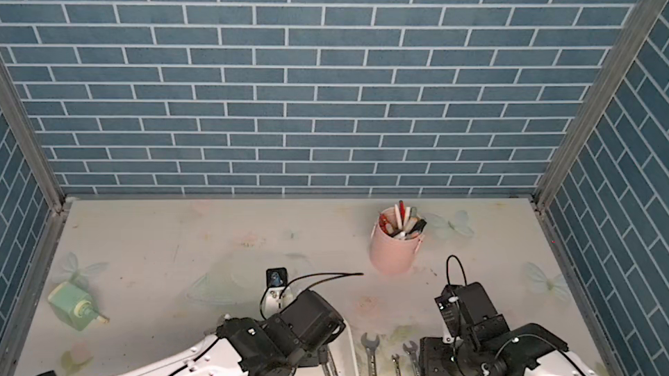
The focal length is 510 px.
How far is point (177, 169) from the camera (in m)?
1.216
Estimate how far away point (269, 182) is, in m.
1.241
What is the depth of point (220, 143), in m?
1.151
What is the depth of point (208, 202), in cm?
123.0
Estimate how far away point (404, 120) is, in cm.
110.1
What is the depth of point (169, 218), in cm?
119.7
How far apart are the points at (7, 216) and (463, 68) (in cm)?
97.2
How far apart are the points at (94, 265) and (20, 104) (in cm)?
36.5
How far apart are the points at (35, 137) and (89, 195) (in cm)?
19.9
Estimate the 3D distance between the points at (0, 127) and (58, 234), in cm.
26.5
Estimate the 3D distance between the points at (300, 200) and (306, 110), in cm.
25.7
